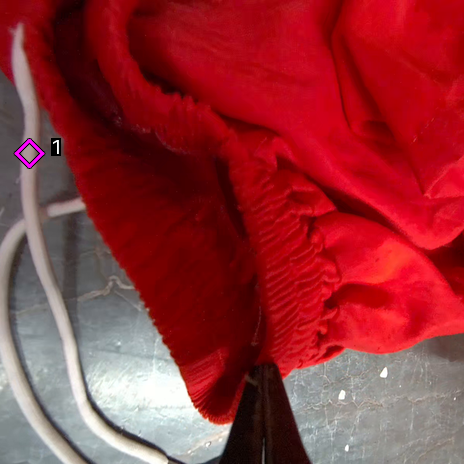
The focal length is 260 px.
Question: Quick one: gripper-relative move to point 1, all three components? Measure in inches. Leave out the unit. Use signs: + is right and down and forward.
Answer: [-4.0, -2.5, 2.2]

